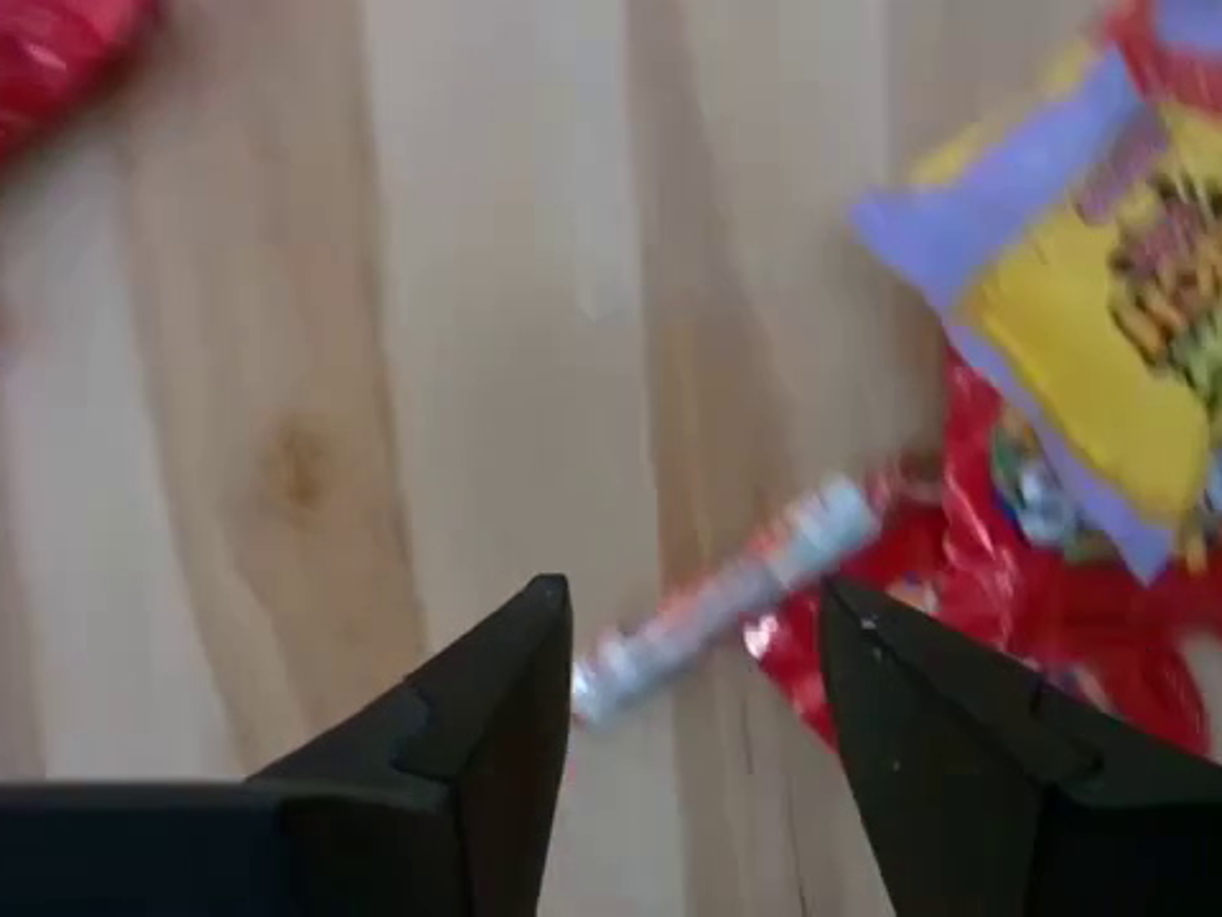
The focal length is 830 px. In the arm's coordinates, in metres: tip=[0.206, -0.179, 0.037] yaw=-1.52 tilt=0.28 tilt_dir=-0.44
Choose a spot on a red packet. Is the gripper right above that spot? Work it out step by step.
Red packet: pixel (1075, 599)
Spot straight below the gripper: (648, 546)
Error right in the image ≈ 0.074 m
Error up in the image ≈ -0.009 m
Image right, in the arm's axes = (cos(yaw), sin(yaw)) = (cos(-1.52), sin(-1.52)) = (0.051, -0.999)
Image up, in the arm's axes = (-sin(yaw), cos(yaw)) = (0.999, 0.051)
Move = error right * image right + error up * image up = 0.074 * (0.051, -0.999) + (-0.009) * (0.999, 0.051) = (-0.005, -0.074) m
Goal = tip + move = (0.206, -0.179) + (-0.005, -0.074) = (0.201, -0.253) m
Length of the move = sqrt((-0.005)^2 + (-0.074)^2) = 0.074 m
Lined up (within 0.02 m)? 0.074 >= 0.02, so no
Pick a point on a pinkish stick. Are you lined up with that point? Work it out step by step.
Pinkish stick: pixel (724, 604)
Spot straight below the gripper: (648, 546)
Error right in the image ≈ 0.013 m
Error up in the image ≈ -0.012 m
Image right, in the arm's axes = (cos(yaw), sin(yaw)) = (cos(-1.52), sin(-1.52)) = (0.051, -0.999)
Image up, in the arm's axes = (-sin(yaw), cos(yaw)) = (0.999, 0.051)
Move = error right * image right + error up * image up = 0.013 * (0.051, -0.999) + (-0.012) * (0.999, 0.051) = (-0.011, -0.014) m
Goal = tip + move = (0.206, -0.179) + (-0.011, -0.014) = (0.195, -0.193) m
Length of the move = sqrt((-0.011)^2 + (-0.014)^2) = 0.018 m
Lined up (within 0.02 m)? 0.018 < 0.02, so yes
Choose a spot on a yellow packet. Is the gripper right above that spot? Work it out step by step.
Yellow packet: pixel (1167, 281)
Spot straight below the gripper: (648, 546)
Error right in the image ≈ 0.081 m
Error up in the image ≈ 0.046 m
Image right, in the arm's axes = (cos(yaw), sin(yaw)) = (cos(-1.52), sin(-1.52)) = (0.051, -0.999)
Image up, in the arm's axes = (-sin(yaw), cos(yaw)) = (0.999, 0.051)
Move = error right * image right + error up * image up = 0.081 * (0.051, -0.999) + 0.046 * (0.999, 0.051) = (0.050, -0.079) m
Goal = tip + move = (0.206, -0.179) + (0.050, -0.079) = (0.256, -0.258) m
Length of the move = sqrt(0.050^2 + (-0.079)^2) = 0.093 m
Lined up (within 0.02 m)? 0.093 >= 0.02, so no
